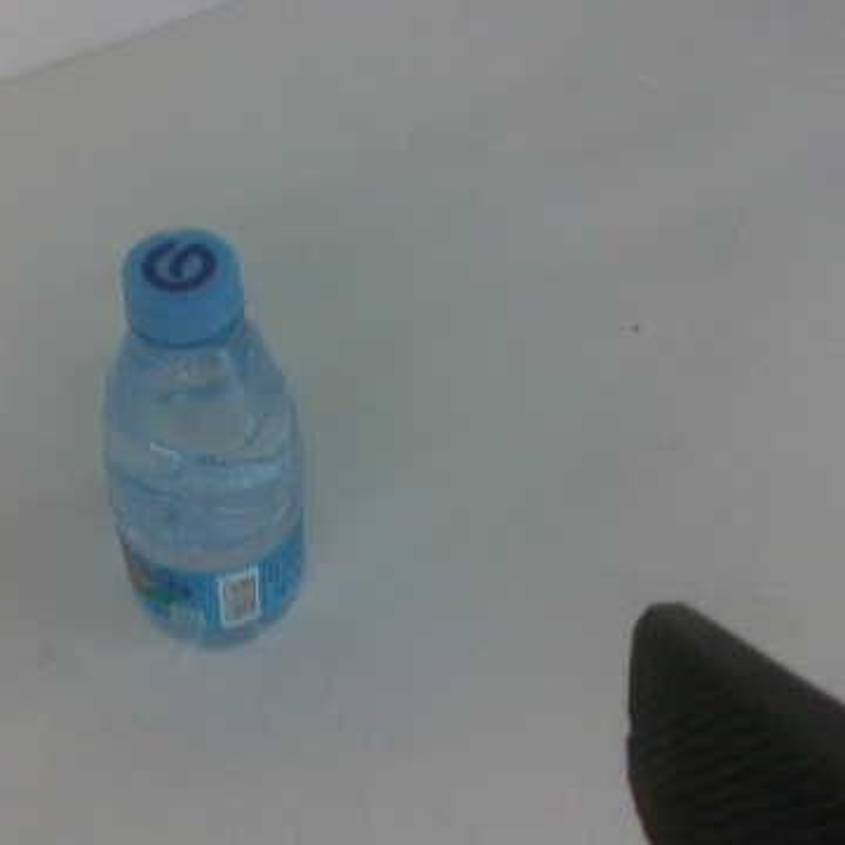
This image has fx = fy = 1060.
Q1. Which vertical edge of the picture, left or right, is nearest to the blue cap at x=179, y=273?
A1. left

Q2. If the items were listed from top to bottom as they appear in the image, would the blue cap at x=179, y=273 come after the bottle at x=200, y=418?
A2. no

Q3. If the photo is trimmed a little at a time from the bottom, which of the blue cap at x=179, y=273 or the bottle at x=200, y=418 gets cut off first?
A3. the bottle

